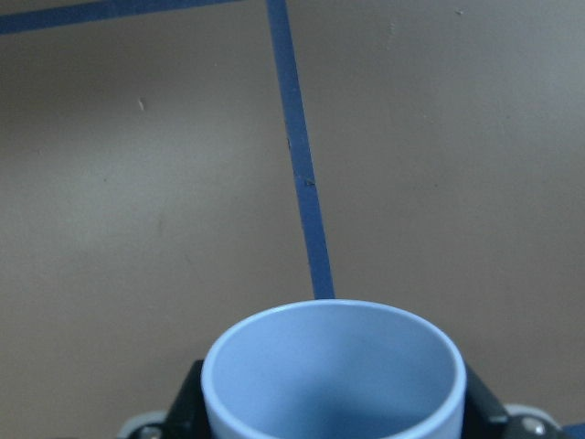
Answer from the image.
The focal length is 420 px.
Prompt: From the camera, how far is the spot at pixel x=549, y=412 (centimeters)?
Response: Estimated at 19.8cm.

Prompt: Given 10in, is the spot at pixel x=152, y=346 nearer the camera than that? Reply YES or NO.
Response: YES.

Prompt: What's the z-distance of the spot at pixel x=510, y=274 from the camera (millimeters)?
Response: Roughly 201mm from the viewpoint.

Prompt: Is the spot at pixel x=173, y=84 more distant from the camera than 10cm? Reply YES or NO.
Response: YES.

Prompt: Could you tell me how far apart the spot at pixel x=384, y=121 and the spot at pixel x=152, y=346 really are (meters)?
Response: Roughly 0.150m.

